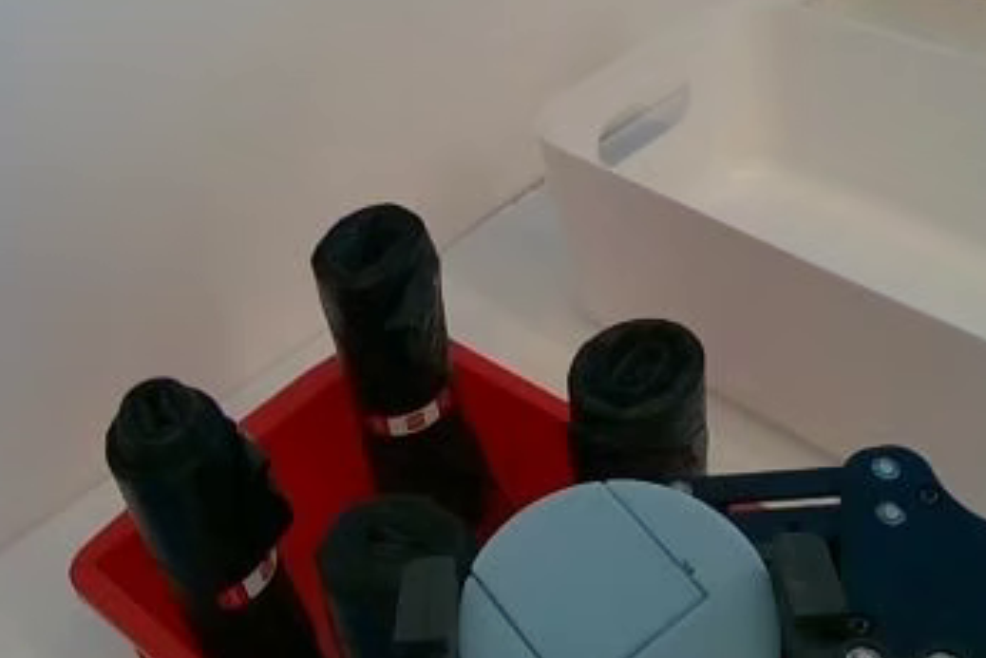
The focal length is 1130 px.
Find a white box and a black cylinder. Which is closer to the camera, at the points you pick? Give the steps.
White box: at (919, 246), depth ≈ 64.1 cm
Black cylinder: at (639, 368), depth ≈ 35.1 cm
Depths: 35.1 < 64.1
Closer: black cylinder
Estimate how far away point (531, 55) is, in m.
0.682
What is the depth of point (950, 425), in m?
0.454
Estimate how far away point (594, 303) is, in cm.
60.2
